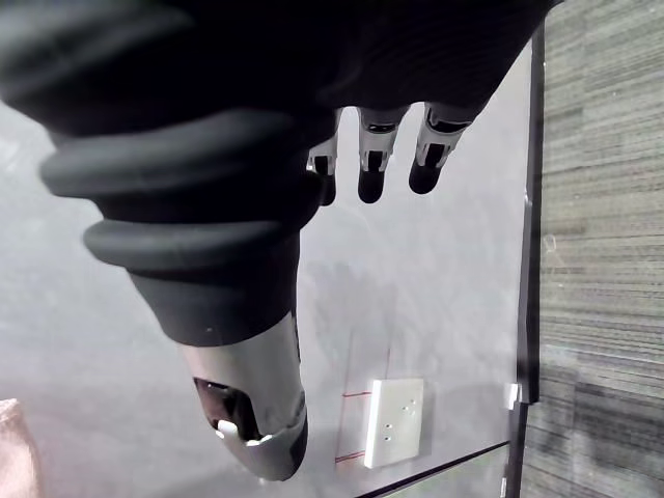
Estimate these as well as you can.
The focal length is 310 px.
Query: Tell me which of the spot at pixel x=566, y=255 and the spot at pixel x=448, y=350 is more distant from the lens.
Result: spot at pixel x=566, y=255
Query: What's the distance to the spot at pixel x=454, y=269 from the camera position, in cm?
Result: 46.3
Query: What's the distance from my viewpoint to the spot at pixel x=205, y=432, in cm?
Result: 21.9
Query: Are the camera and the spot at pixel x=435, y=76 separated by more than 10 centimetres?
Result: No.
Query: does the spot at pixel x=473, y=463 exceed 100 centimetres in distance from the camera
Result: No.
